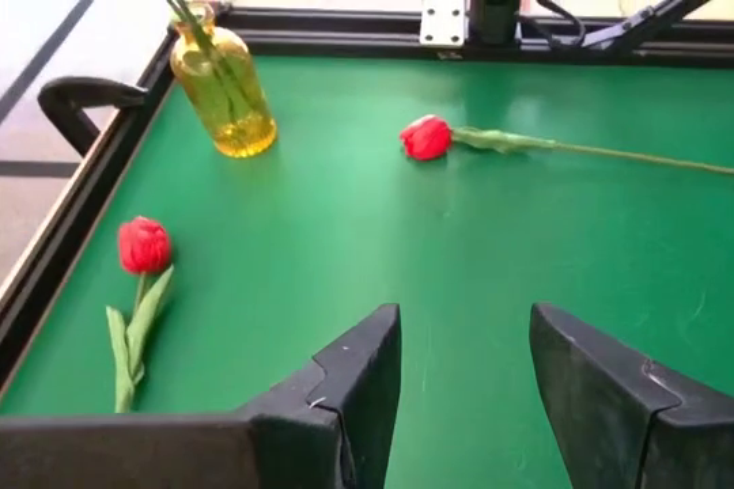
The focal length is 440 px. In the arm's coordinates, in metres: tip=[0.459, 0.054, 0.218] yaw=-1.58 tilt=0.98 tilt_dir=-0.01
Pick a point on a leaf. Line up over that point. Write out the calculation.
Leaf: pixel (124, 386)
Going straight down, the gripper lands at: (442, 473)
Gap right in the image ≈ -0.220 m
Gap up in the image ≈ 0.050 m
Image right, in the arm's axes = (cos(yaw), sin(yaw)) = (cos(-1.58), sin(-1.58)) = (-0.009, -1.000)
Image up, in the arm's axes = (-sin(yaw), cos(yaw)) = (1.000, -0.009)
Move = gap right × image right + gap up × image up = -0.220 × (-0.009, -1.000) + 0.050 × (1.000, -0.009) = (0.052, 0.220) m
Target = tip + move = (0.459, 0.054) + (0.052, 0.220) = (0.511, 0.274) m
Length of the move = √(0.052² + 0.220²) = 0.226 m
Lined up already (within 0.02 m)? 0.226 ≥ 0.02, so no
